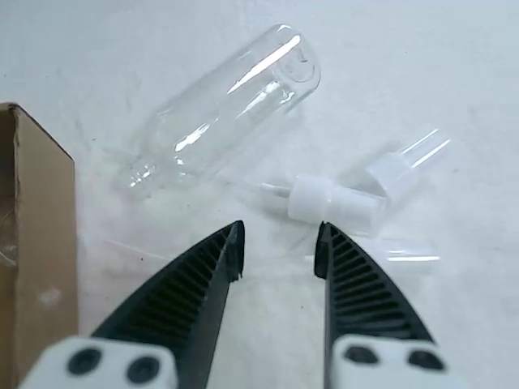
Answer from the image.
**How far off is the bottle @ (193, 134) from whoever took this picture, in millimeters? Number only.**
212

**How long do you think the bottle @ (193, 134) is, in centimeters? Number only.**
14.2

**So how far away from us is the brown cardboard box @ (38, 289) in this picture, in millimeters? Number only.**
142

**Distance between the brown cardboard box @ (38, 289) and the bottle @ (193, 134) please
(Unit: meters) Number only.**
0.110

